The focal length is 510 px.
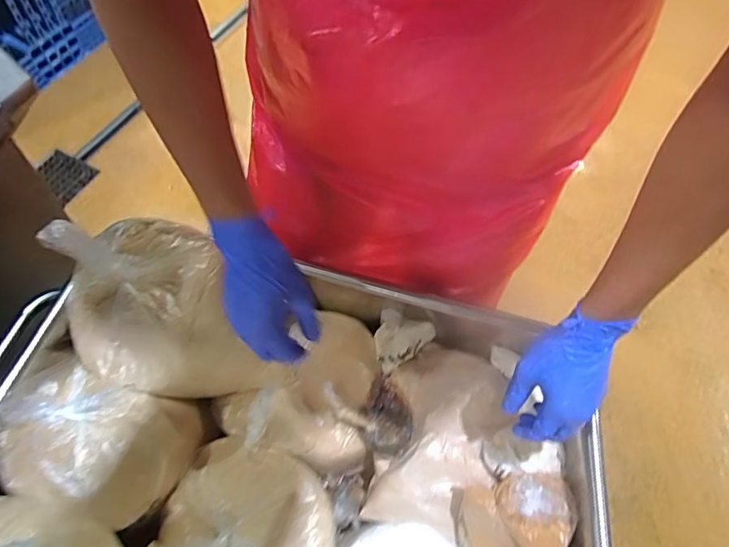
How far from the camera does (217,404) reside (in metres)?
0.679

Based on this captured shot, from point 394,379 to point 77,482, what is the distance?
41.7 centimetres

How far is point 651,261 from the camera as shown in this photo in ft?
1.365

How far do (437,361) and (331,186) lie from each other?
0.950 feet

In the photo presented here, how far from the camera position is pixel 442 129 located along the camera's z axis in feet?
1.464

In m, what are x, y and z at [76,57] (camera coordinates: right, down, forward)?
(-1.189, -0.886, 2.066)

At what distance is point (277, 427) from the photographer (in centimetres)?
64.1

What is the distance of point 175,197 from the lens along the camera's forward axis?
64.03 inches

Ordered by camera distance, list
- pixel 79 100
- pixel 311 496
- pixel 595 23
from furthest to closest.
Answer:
pixel 79 100, pixel 311 496, pixel 595 23

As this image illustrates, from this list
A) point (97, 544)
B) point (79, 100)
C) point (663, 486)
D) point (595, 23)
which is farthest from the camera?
point (79, 100)

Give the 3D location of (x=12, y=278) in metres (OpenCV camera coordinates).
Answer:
(-0.659, 0.010, 0.908)

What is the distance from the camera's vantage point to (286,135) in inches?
21.25

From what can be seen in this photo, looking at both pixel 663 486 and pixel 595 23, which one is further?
pixel 663 486

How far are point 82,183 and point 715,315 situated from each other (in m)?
2.106

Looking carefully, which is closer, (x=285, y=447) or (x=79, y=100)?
(x=285, y=447)

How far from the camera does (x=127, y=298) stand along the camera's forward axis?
0.627m

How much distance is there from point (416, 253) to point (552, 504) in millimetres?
325

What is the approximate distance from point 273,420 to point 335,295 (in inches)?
7.63

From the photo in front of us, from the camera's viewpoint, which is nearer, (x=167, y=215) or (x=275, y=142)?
(x=275, y=142)

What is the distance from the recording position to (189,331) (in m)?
0.613

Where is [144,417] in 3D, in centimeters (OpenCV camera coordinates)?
(-28.5, 18.6, 62.6)

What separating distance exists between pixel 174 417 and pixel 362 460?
0.904ft

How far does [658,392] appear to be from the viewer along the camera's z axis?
1444 millimetres
